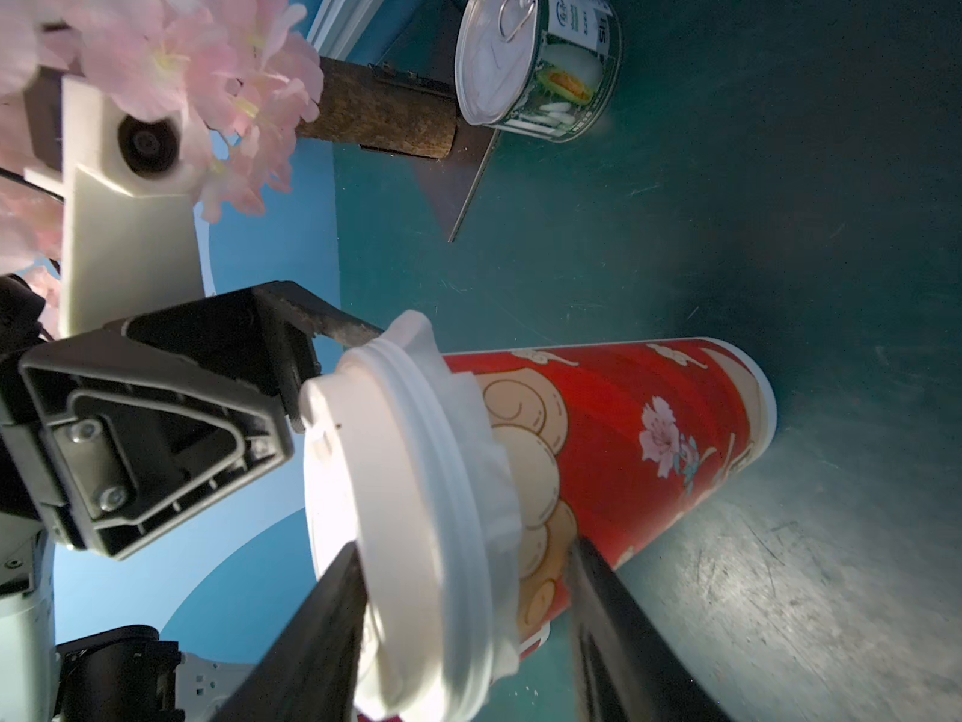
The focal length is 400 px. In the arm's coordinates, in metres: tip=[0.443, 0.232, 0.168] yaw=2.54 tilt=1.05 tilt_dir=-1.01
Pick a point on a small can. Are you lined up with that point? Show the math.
Small can: pixel (539, 51)
Where the gripper would land if lowered straight down: (721, 468)
Gap right in the image ≈ -0.086 m
Gap up in the image ≈ 0.174 m
Image right, in the arm's axes = (cos(yaw), sin(yaw)) = (cos(2.54), sin(2.54)) = (-0.824, 0.566)
Image up, in the arm's axes = (-sin(yaw), cos(yaw)) = (-0.566, -0.824)
Move = gap right × image right + gap up × image up = -0.086 × (-0.824, 0.566) + 0.174 × (-0.566, -0.824) = (-0.028, -0.192) m
New position = tip + move = (0.443, 0.232) + (-0.028, -0.192) = (0.415, 0.040) m
Distance to move = √((-0.028)² + (-0.192)²) = 0.194 m
Lined up (within 0.02 m)? 0.194 ≥ 0.02, so no
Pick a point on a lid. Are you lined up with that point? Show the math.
Lid: pixel (499, 23)
Where the gripper would land if lowered straight down: (721, 468)
Gap right in the image ≈ -0.114 m
Gap up in the image ≈ 0.200 m
Image right, in the arm's axes = (cos(yaw), sin(yaw)) = (cos(2.54), sin(2.54)) = (-0.824, 0.566)
Image up, in the arm's axes = (-sin(yaw), cos(yaw)) = (-0.566, -0.824)
Move = gap right × image right + gap up × image up = -0.114 × (-0.824, 0.566) + 0.200 × (-0.566, -0.824) = (-0.019, -0.229) m
New position = tip + move = (0.443, 0.232) + (-0.019, -0.229) = (0.424, 0.003) m
Distance to move = √((-0.019)² + (-0.229)²) = 0.230 m
Lined up (within 0.02 m)? 0.230 ≥ 0.02, so no
